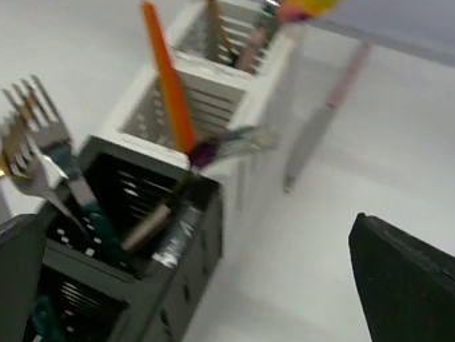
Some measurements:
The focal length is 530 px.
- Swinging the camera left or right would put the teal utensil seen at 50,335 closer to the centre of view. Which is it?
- left
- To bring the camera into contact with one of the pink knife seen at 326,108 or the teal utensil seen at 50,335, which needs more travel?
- the pink knife
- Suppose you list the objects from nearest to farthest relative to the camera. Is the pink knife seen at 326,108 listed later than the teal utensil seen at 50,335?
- yes
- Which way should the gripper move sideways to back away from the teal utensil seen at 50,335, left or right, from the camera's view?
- right
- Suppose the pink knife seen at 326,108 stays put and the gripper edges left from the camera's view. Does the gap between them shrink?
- no
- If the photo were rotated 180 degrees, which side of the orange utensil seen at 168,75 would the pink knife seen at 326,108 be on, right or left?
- left
